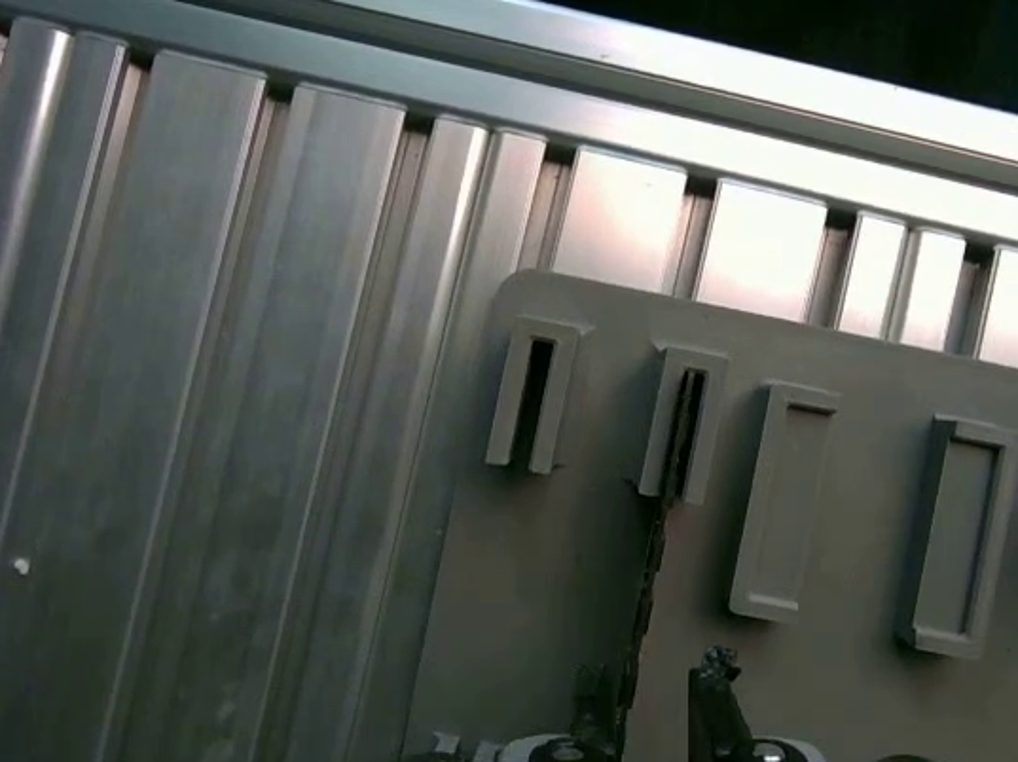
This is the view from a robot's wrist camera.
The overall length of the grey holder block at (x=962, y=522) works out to 59 millimetres.
